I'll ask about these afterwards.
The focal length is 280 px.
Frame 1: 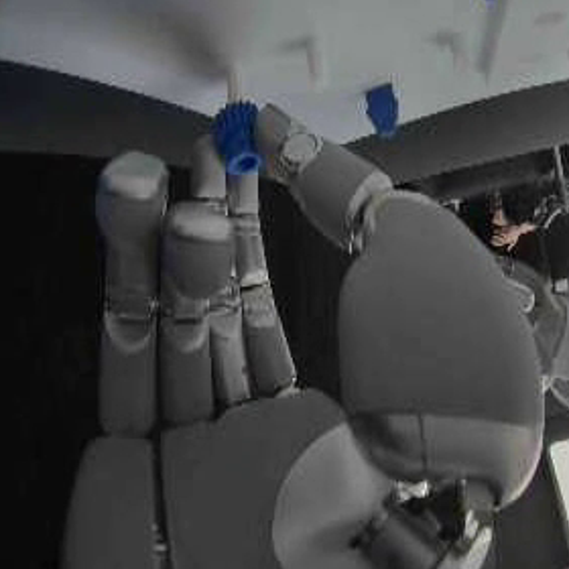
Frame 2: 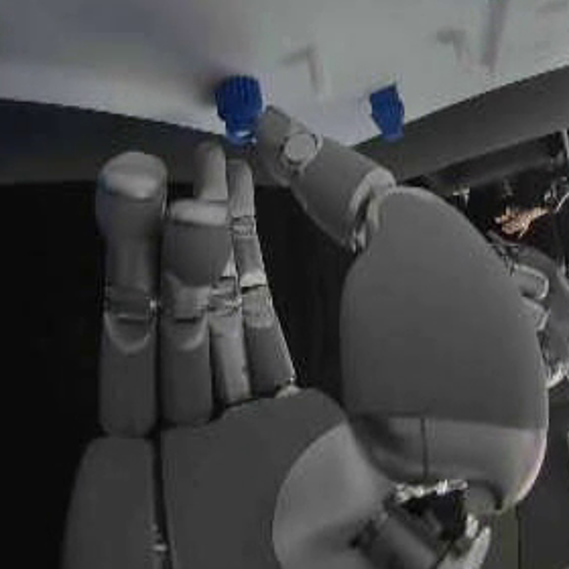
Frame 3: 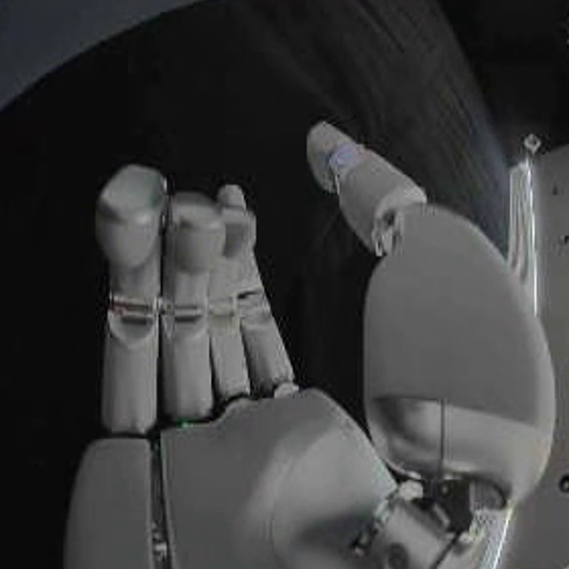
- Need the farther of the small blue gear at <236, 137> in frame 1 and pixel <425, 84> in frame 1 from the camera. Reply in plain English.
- The more distant is pixel <425, 84> in frame 1.
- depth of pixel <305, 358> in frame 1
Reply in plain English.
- Around 108.4cm.
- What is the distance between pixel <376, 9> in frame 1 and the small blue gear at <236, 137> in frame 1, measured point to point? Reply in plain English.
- Around 7.3cm, point to point.
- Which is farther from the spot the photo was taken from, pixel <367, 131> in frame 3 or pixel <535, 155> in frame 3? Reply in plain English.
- Pixel <535, 155> in frame 3 is deeper.
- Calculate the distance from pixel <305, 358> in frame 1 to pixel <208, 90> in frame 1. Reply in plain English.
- Roughly 101.9cm in a straight line.
